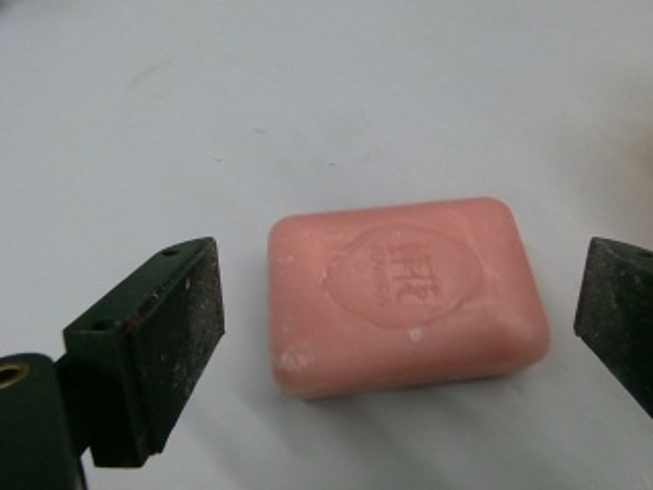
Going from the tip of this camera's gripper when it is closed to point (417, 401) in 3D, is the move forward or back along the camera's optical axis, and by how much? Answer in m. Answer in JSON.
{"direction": "forward", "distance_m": 0.022}

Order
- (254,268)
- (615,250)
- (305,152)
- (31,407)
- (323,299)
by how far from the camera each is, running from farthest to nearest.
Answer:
(305,152) → (254,268) → (323,299) → (615,250) → (31,407)

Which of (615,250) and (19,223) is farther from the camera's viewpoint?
(19,223)

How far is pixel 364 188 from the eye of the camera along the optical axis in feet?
0.575

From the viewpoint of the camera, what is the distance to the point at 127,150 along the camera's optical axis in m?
0.195

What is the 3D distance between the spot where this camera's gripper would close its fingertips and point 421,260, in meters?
0.016

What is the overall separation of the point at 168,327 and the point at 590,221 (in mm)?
153

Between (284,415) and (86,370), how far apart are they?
79 mm

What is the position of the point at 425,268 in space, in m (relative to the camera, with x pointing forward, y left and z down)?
(0.123, -0.028, 0.007)

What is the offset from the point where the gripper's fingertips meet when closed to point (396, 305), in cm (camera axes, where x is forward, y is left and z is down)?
(0.7, -0.1, 1.0)

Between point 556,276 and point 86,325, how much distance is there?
142mm

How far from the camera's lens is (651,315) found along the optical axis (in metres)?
0.071

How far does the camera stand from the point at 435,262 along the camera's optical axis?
124mm

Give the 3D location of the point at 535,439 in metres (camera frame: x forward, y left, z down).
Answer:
(0.124, -0.061, 0.057)

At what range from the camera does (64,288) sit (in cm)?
16.2

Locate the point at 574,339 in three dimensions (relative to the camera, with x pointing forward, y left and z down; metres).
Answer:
(0.138, -0.081, 0.031)

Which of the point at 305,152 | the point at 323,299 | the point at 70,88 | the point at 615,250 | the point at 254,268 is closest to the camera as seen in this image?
the point at 615,250

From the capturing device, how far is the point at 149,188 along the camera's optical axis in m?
0.183

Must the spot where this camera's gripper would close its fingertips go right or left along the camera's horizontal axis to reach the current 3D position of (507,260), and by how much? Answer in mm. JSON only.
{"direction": "right", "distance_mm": 34}

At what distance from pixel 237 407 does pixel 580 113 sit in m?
0.184

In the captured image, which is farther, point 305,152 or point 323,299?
point 305,152

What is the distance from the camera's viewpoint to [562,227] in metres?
0.159

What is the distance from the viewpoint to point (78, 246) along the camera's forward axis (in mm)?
171

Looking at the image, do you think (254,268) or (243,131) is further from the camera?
(243,131)

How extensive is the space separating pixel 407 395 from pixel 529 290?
48 mm

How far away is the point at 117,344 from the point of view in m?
0.064
